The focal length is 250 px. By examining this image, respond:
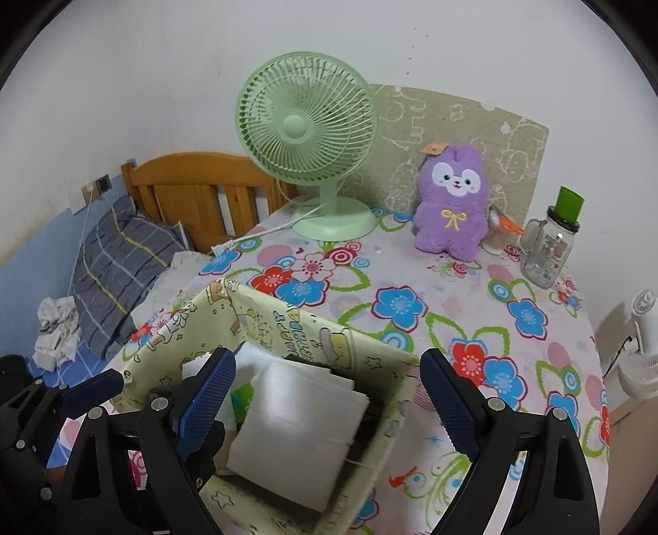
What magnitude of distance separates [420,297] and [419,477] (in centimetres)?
24.0

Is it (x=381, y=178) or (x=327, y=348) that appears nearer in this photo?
(x=327, y=348)

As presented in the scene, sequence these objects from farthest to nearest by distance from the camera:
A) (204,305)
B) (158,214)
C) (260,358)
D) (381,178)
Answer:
(158,214)
(381,178)
(260,358)
(204,305)

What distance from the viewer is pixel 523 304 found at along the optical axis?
0.32m

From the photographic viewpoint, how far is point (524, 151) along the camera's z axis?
33.8 cm

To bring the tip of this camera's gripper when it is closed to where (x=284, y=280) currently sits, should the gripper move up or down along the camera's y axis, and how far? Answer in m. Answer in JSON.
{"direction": "up", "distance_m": 0.038}

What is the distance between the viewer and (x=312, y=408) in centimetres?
13.5

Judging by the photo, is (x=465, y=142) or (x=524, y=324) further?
(x=465, y=142)

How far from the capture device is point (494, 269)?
1.279 feet

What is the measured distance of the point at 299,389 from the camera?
142 millimetres

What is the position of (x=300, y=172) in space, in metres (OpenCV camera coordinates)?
(-0.040, -0.164, 0.353)

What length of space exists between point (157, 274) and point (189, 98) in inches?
22.86

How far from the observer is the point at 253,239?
1.534 ft

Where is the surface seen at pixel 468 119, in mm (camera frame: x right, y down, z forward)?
(274, -314, 360)

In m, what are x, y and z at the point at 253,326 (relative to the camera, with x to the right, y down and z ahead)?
(-0.074, 0.045, 0.243)

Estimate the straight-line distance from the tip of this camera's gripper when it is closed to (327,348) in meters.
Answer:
0.07

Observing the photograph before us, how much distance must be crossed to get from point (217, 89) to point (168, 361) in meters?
0.70

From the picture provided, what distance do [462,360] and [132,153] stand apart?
136.5cm

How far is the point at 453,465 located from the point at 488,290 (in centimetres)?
28.0

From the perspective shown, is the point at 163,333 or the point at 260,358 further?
the point at 260,358

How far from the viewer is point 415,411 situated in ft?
0.73

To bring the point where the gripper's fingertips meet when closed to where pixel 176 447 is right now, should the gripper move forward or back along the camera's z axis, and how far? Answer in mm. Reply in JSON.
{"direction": "back", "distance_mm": 75}

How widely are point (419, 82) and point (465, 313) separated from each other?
43.3 centimetres

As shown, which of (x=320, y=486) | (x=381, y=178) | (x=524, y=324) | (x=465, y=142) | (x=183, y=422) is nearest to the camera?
(x=183, y=422)

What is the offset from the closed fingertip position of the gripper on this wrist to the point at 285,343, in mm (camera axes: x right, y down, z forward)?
(-40, 20, 96)

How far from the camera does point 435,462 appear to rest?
0.18 meters

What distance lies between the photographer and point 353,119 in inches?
11.18
